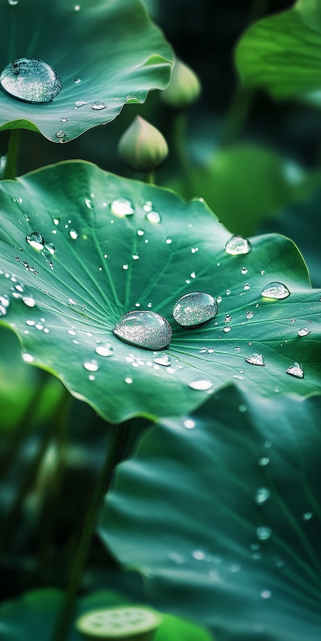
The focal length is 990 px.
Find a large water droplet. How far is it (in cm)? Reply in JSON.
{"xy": [144, 329], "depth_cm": 58.6}
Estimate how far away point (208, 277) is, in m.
0.634
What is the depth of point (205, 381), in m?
0.552
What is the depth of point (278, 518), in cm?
50.1
